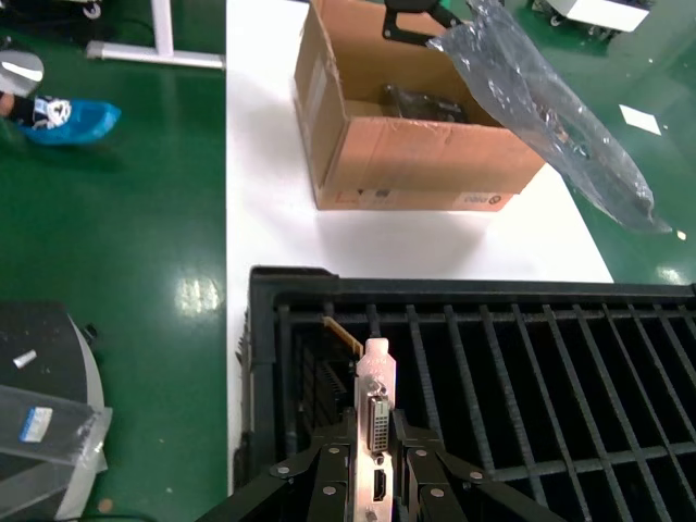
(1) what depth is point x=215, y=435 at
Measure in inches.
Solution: Approx. 40.6 inches
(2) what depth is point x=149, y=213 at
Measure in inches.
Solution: Approx. 50.7 inches
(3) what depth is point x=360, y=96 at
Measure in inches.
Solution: Approx. 28.7 inches
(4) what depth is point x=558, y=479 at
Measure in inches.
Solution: Approx. 14.3 inches
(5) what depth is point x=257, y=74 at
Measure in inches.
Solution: Approx. 28.1 inches
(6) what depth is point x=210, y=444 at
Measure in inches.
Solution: Approx. 40.1 inches
